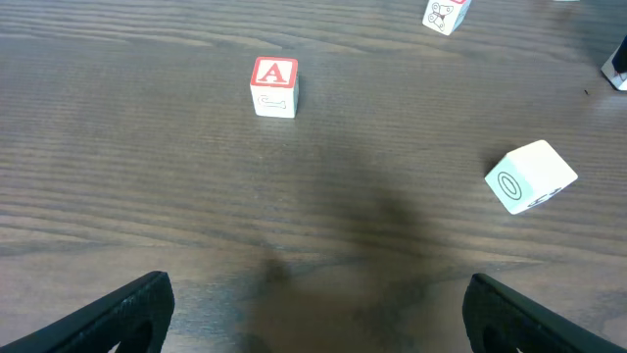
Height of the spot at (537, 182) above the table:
1.2 in
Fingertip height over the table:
3.4 in
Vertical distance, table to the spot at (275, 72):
1.3 in
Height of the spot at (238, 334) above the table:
0.0 in
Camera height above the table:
7.3 in
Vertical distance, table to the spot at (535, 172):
1.2 in
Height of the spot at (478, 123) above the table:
0.0 in
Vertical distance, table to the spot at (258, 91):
1.0 in
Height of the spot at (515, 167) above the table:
1.1 in
